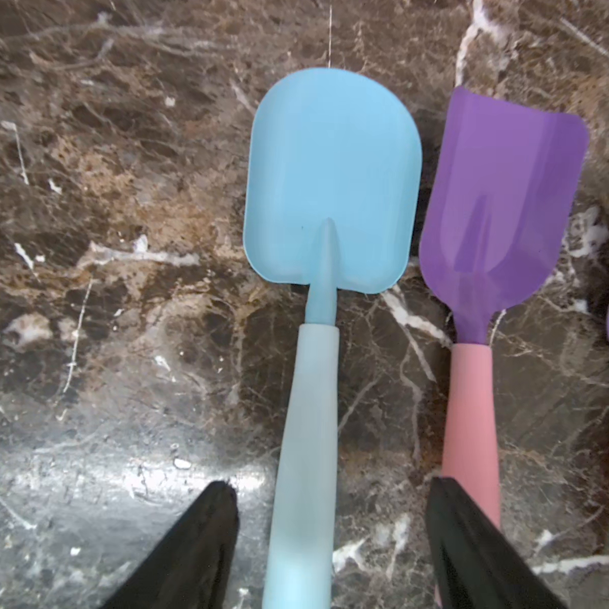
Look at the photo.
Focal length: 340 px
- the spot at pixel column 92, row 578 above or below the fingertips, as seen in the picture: Below.
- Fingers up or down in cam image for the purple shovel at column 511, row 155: Up.
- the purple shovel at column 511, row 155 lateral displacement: 3.1 inches to the right.
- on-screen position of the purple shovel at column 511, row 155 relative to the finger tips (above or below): Above.
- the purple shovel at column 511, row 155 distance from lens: 5.9 inches.
